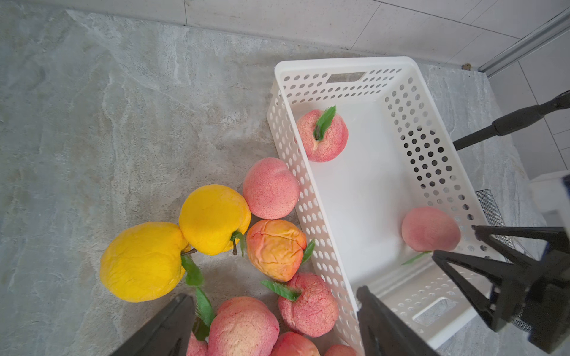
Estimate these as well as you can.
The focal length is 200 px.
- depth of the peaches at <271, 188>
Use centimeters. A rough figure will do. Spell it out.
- Twenty-one centimetres.
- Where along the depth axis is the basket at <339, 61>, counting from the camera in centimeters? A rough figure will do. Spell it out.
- Twenty-six centimetres.
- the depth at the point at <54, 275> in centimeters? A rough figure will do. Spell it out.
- Twenty centimetres.
